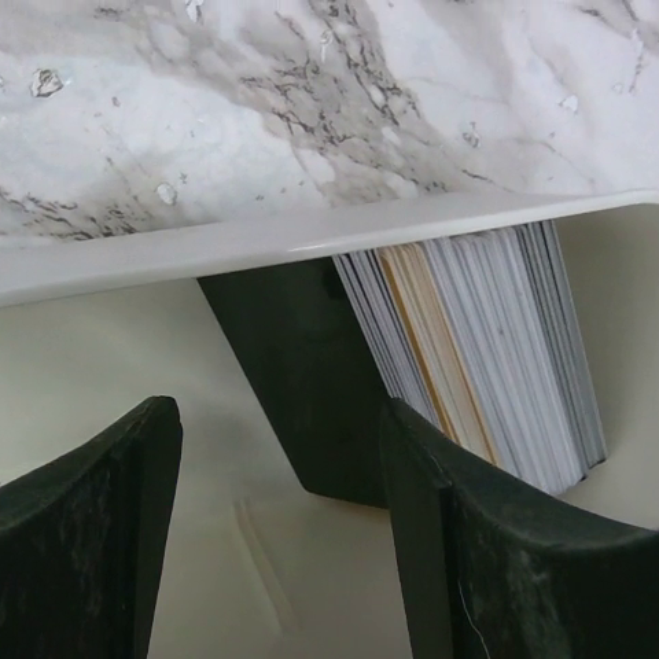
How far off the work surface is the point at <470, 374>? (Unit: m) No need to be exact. Its height is 0.05 metres.
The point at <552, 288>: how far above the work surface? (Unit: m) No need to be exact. Its height is 0.05 metres.
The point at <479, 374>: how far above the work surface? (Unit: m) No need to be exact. It's 0.05 metres up.
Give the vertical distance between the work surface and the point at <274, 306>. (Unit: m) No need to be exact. It's 0.03 metres up.
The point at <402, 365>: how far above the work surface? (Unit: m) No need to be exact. Its height is 0.05 metres.
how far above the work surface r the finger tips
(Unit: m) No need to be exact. I'd estimate 0.04 metres.
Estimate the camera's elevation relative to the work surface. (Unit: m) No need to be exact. It's 0.18 metres up.
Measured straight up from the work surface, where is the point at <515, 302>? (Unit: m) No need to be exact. Its height is 0.05 metres.
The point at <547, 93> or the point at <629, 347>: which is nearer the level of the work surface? The point at <547, 93> is lower.
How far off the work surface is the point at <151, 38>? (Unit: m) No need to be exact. It's 0.00 metres up.
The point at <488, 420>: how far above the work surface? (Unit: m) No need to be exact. It's 0.05 metres up.
